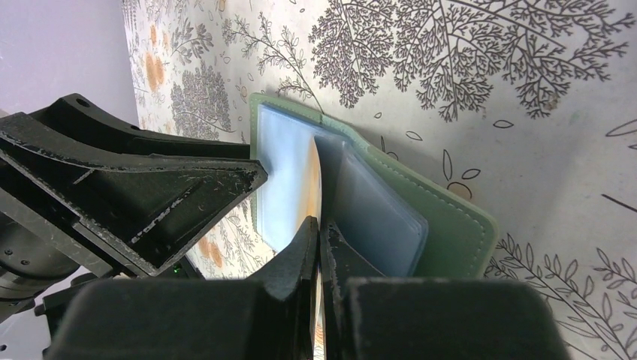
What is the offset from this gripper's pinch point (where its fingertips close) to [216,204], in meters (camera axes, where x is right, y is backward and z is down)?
(-0.060, -0.038, -0.006)

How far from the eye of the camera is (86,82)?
0.543 metres

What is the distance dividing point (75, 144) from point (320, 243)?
0.440 ft

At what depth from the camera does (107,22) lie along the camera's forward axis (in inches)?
20.80

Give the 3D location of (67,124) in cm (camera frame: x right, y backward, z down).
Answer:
(-14.5, -18.3, -3.4)

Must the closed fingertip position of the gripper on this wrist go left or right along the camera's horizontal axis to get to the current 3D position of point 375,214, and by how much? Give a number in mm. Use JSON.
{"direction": "right", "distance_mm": 24}

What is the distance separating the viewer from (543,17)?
86 millimetres

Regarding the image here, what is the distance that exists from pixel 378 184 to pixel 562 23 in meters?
0.077

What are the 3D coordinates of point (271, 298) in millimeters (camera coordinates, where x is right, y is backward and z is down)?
(-6, -40, 14)

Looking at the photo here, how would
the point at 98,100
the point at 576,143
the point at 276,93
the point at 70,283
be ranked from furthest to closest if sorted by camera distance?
1. the point at 98,100
2. the point at 70,283
3. the point at 276,93
4. the point at 576,143

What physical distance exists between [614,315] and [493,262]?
0.032 metres

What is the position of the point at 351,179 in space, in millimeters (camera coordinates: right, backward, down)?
(13, -149, -2)

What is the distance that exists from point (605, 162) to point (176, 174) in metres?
0.176

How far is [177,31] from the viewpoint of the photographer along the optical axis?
301mm

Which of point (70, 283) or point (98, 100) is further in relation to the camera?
point (98, 100)

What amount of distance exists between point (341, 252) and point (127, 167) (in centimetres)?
12.1

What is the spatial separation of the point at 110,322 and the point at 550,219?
0.356ft

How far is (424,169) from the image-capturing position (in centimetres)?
12.5

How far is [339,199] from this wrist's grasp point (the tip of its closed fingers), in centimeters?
1.6

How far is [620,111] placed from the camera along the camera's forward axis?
0.078m

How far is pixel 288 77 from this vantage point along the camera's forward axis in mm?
180

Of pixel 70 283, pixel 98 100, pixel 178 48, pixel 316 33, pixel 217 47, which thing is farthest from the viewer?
pixel 98 100

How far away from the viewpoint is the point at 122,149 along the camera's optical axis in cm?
19.4

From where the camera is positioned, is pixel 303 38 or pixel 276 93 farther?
pixel 276 93

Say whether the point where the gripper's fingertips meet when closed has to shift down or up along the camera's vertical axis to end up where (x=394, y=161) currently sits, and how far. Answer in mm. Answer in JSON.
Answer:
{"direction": "up", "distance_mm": 27}

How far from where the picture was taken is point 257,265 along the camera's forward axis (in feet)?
0.872

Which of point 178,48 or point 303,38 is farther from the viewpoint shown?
point 178,48
